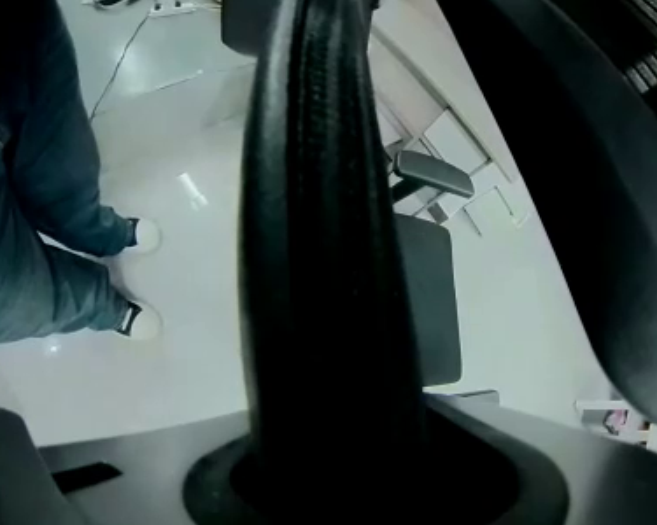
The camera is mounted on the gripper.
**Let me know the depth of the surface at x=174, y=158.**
It's about 107.8 cm away.

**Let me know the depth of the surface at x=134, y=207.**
It's about 96.8 cm away.

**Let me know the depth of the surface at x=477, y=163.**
It's about 71.3 cm away.

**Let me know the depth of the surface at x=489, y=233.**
It's about 148.0 cm away.

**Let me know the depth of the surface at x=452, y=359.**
It's about 65.9 cm away.

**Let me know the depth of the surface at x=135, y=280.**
It's about 90.4 cm away.

